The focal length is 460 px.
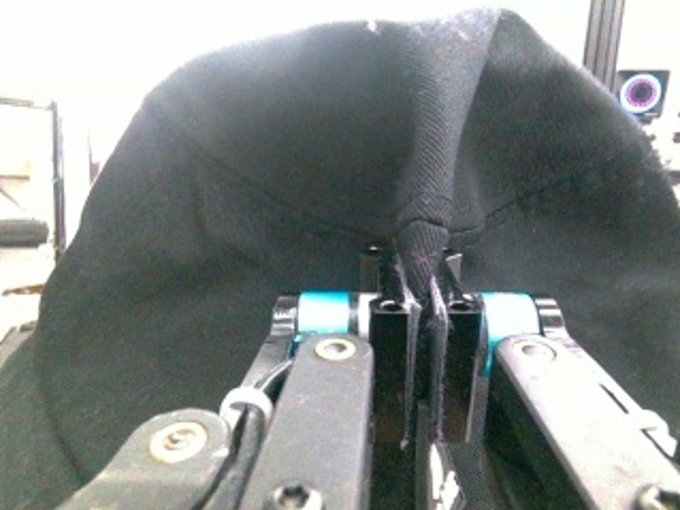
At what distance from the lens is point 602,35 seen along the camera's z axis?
134.4cm

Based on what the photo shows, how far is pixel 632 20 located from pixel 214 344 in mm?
1673

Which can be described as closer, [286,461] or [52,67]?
[286,461]

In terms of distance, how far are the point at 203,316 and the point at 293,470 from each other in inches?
4.16

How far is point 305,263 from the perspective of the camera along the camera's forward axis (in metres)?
0.150

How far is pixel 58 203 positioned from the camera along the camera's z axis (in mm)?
2616

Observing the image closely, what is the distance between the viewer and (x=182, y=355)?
0.148 meters

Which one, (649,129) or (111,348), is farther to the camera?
(649,129)

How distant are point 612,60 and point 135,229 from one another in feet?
5.131

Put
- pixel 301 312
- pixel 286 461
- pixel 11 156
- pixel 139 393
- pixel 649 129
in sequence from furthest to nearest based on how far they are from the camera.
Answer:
pixel 11 156 > pixel 649 129 > pixel 139 393 > pixel 301 312 > pixel 286 461

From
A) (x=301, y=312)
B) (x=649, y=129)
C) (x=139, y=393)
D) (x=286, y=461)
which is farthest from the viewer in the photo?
(x=649, y=129)

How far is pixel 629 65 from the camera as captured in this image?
132.4 cm

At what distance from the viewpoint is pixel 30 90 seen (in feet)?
8.275

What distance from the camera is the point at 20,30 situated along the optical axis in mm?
2469

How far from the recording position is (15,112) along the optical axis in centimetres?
253.8

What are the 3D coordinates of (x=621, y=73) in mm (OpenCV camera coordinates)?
(757, -488, 1205)

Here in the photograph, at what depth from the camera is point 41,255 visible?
2648 millimetres

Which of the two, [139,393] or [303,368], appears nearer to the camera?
[303,368]

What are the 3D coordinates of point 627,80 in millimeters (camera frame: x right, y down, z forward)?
(768, -467, 1194)

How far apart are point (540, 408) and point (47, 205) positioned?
3.146 metres

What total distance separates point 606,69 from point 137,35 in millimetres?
2391

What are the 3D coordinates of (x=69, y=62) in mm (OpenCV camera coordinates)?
(-1458, -1035, 2549)
